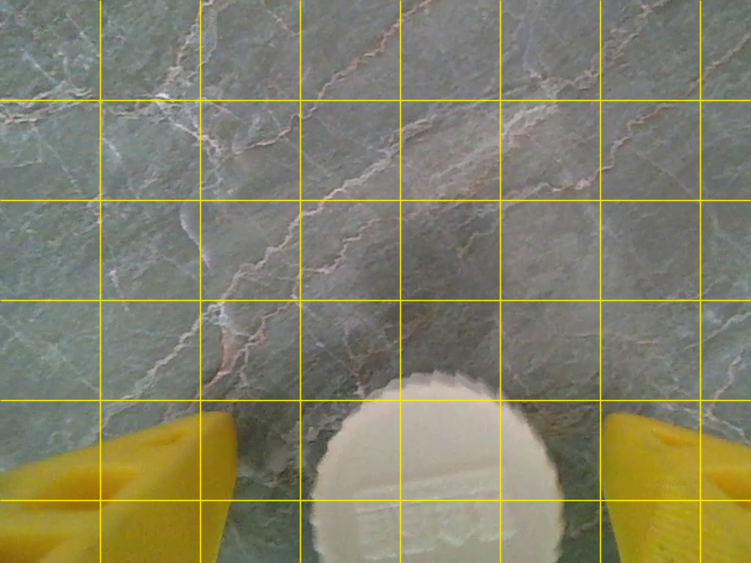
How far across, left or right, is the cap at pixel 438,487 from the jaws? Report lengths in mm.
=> 3 mm right
